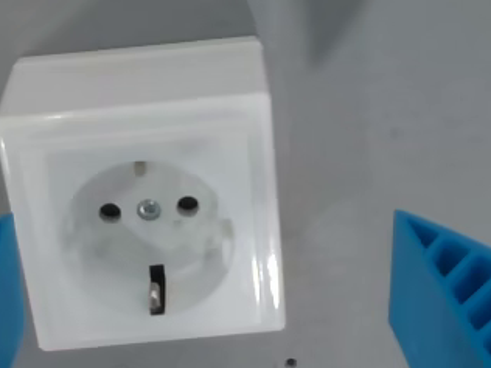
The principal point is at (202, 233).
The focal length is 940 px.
Assuming the axes x forward, y left, z up, what is the location of the glossy white plastic box-shaped socket in millimeters relative to the camera?
(205, 14, 18)

What is the position of the silver bolt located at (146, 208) in millimeters, measured from the camera along the axes x forward, y left, z up?
(230, 14, 6)

